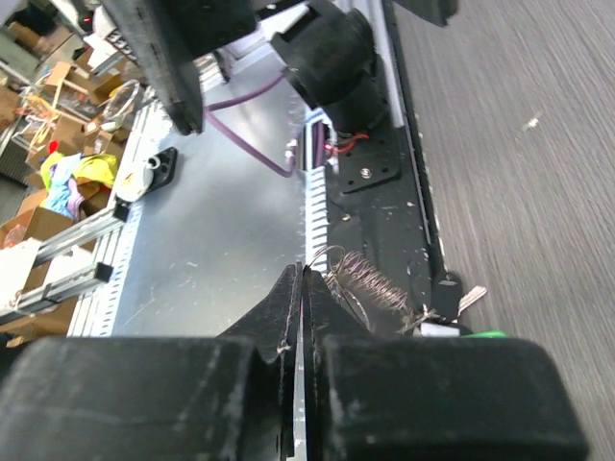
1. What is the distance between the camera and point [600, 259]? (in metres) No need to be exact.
0.26 metres
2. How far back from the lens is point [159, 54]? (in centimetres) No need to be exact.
12 centimetres
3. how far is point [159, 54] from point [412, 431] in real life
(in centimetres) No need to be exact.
13 centimetres
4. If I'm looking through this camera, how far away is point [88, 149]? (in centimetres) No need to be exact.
268 centimetres
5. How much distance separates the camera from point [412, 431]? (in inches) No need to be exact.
1 inch
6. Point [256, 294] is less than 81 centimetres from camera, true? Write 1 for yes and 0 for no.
1
